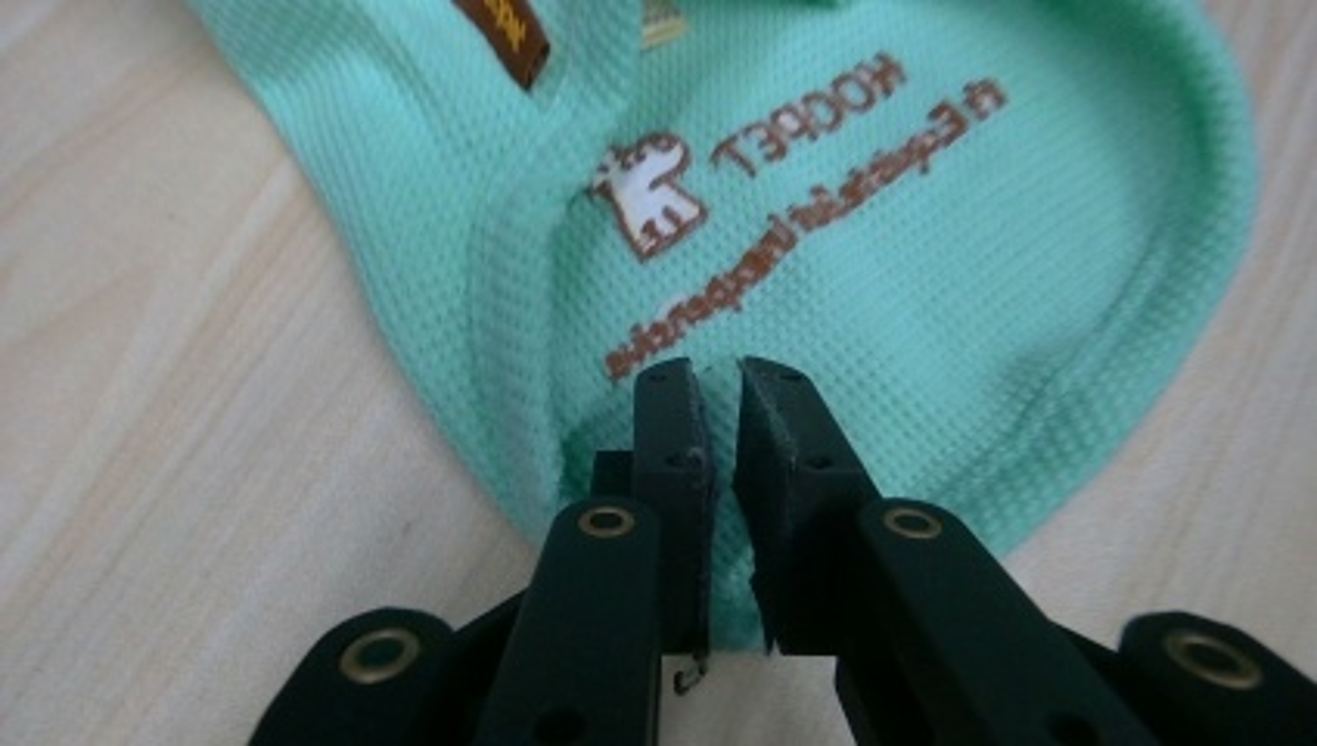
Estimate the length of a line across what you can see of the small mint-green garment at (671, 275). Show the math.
True size ≈ 15.8 cm
Endpoints: (361, 275), (1231, 275)
Apparent size = 1231 - 361 = 870 px
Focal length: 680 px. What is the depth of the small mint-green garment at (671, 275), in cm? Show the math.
Depth = focal length · true size / apparent size = 680 · 15.8 / 870 = 12.3 cm
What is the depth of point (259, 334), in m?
0.118
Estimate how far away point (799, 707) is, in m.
0.107
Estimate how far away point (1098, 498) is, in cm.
11.8
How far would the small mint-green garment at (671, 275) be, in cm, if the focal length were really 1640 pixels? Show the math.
Depth = focal length · true size / apparent size = 1640 · 15.8 / 870 = 29.8 cm
